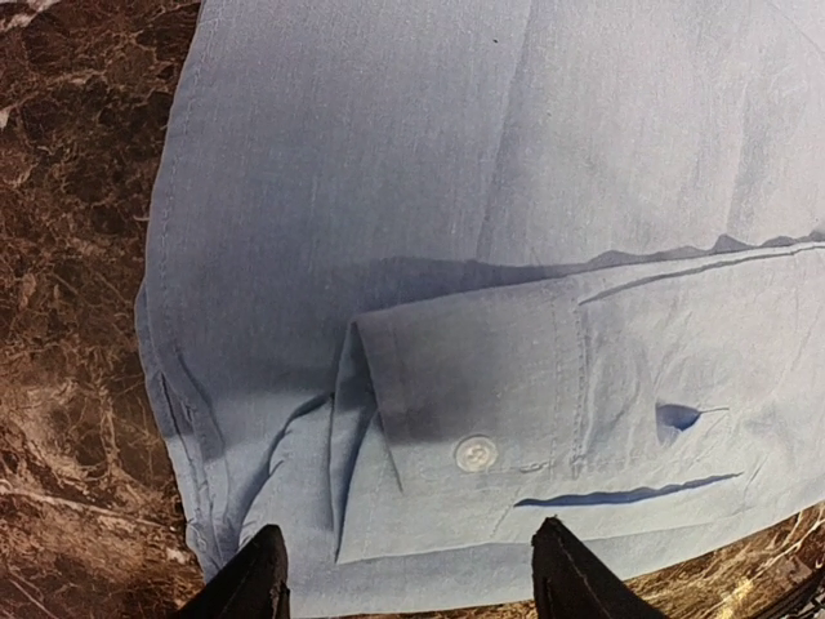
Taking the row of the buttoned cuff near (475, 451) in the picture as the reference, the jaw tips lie below it.
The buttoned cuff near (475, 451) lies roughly 4 cm from the fingertips.
